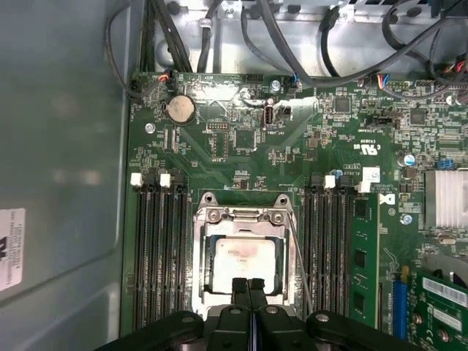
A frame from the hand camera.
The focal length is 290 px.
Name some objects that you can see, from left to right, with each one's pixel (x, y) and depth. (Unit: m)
black cable: [115, 69], 0.186 m
black cable: [142, 63], 0.234 m
black cable: [151, 60], 0.237 m
black cable: [165, 14], 0.228 m
black cable: [178, 64], 0.232 m
black cable: [206, 32], 0.238 m
green computer motherboard: [223, 170], 0.218 m
black cable: [276, 36], 0.169 m
black cable: [331, 16], 0.226 m
black cable: [390, 37], 0.210 m
green expansion card: [439, 314], 0.172 m
black cable: [445, 88], 0.215 m
silver heat sink: [446, 191], 0.206 m
black cable: [457, 80], 0.212 m

